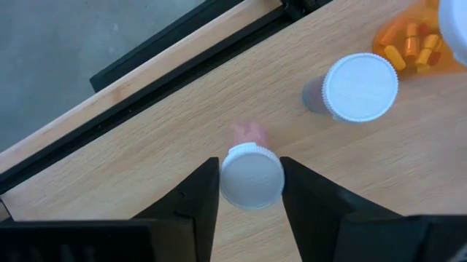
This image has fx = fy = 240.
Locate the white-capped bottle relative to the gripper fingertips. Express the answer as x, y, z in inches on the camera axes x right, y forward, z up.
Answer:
(-0.1, -0.7, 0.0)
